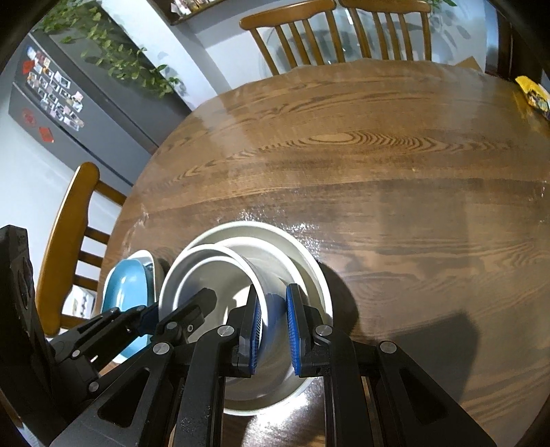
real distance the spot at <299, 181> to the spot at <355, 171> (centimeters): 6
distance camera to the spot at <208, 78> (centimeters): 92
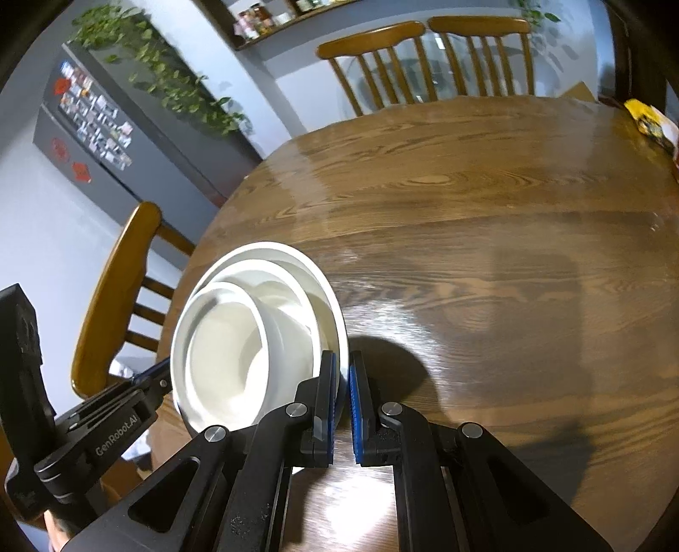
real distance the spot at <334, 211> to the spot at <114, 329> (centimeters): 46
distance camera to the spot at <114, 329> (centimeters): 37
